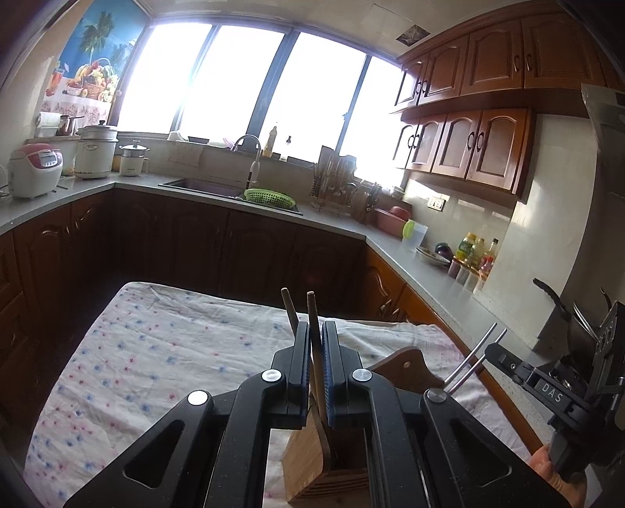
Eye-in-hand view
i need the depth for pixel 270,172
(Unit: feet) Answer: 4.9 ft
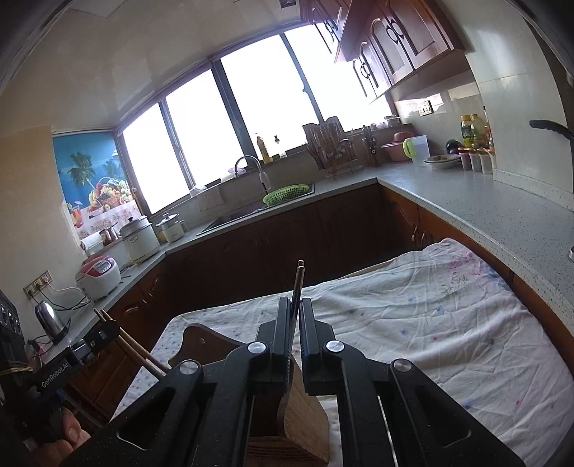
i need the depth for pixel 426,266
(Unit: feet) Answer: 1.2 ft
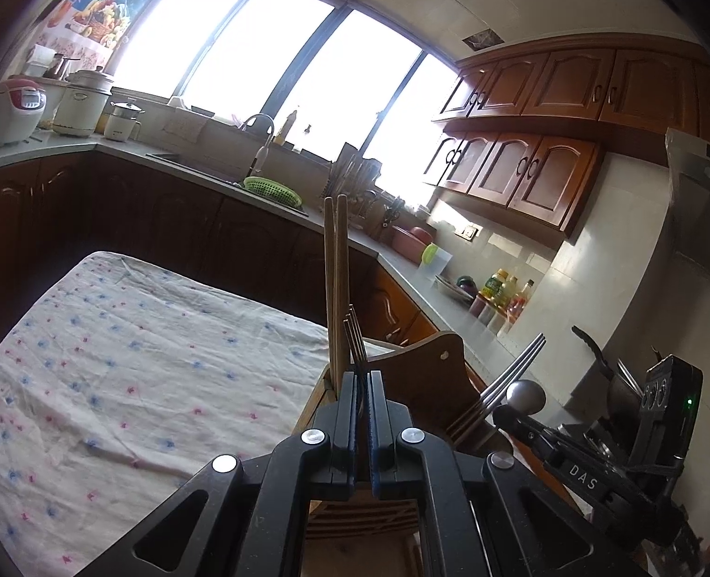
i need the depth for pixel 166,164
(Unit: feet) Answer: 2.9 ft
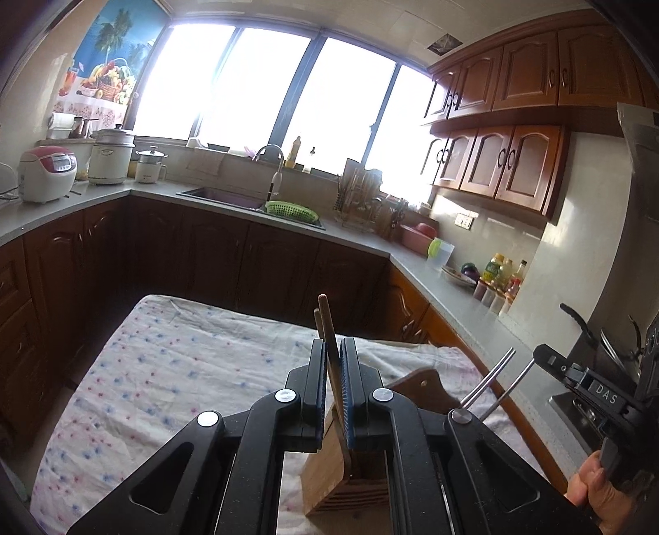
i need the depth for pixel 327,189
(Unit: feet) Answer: 5.2 ft
